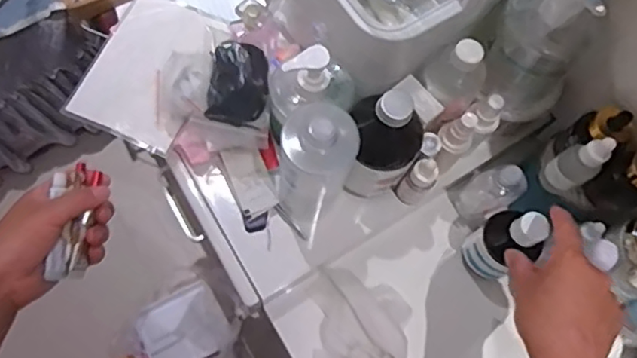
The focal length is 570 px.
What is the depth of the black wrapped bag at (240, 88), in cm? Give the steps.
Opposite edges: (236, 41), (236, 126)
Real size ≈ 8.6 cm
Size in the image = 126 - 41 = 85 px
Distance from the camera = focal length * real size / size in the image = 570 * 8.6 / 85 = 57.7 cm
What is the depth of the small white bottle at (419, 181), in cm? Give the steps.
Opposite edges: (435, 159), (400, 201)
Real size ≈ 5.4 cm
Size in the image = sqrt((435 - 400)^2 + (201 - 159)^2) = 55 px
Distance from the camera = focal length * real size / size in the image = 570 * 5.4 / 55 = 56.0 cm
